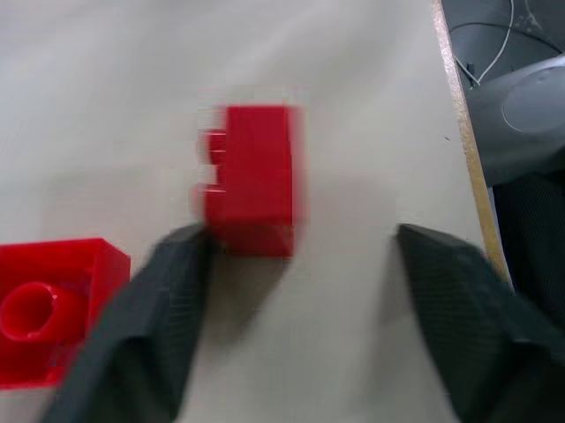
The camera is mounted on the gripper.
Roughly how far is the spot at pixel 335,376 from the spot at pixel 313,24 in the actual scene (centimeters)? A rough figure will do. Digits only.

13

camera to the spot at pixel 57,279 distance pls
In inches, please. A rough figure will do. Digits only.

4

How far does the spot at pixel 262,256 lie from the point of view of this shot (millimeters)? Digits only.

105

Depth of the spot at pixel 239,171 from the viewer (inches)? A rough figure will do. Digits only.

3

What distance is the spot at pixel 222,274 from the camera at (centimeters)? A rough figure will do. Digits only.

10

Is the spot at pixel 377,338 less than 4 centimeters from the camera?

no

